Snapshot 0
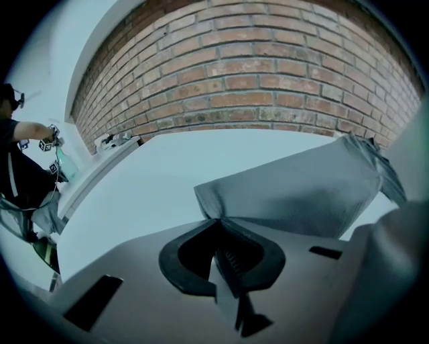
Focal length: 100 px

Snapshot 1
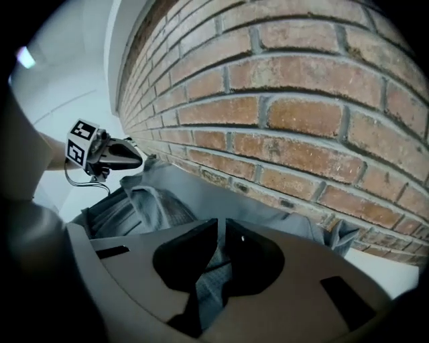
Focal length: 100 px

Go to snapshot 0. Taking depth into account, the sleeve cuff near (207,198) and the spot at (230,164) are 84 mm apart.
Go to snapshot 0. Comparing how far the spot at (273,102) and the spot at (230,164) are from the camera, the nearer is the spot at (230,164).
